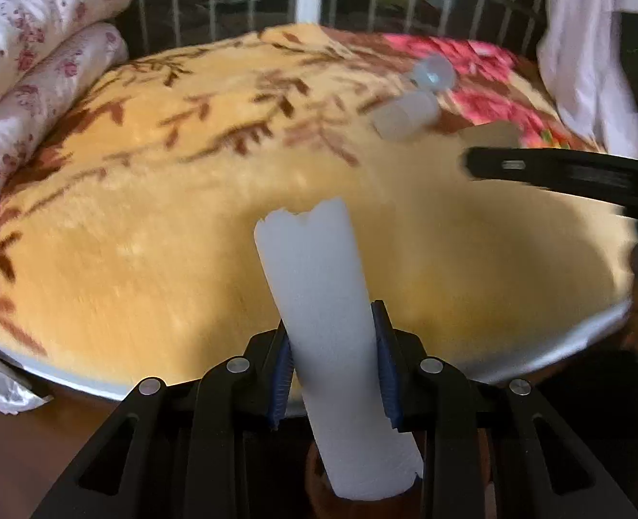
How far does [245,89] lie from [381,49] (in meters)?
0.36

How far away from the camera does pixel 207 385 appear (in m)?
0.07

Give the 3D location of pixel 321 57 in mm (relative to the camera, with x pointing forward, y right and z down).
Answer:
(440, -1, -358)

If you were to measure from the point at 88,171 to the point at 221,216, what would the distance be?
0.18 meters

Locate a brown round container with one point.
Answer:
[363, 509]

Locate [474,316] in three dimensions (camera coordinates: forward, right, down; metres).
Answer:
(0.153, 0.089, 0.034)

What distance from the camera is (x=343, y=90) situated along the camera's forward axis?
13.93 inches

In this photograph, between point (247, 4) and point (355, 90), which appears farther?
point (247, 4)

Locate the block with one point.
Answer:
[488,136]

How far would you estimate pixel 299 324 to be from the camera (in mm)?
95

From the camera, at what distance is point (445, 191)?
21.3cm

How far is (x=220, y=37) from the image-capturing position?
2.023 feet

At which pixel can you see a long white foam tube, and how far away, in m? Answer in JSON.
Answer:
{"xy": [319, 292], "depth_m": 0.096}

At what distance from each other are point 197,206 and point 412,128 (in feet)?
0.76

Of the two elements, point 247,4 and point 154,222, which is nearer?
point 154,222

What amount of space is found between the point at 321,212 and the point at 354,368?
0.177ft

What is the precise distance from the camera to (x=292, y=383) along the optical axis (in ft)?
0.43

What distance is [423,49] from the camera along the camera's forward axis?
537 mm

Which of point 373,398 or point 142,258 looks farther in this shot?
point 142,258

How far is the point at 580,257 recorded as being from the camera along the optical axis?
0.565 feet

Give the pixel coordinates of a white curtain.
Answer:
(589, 22)
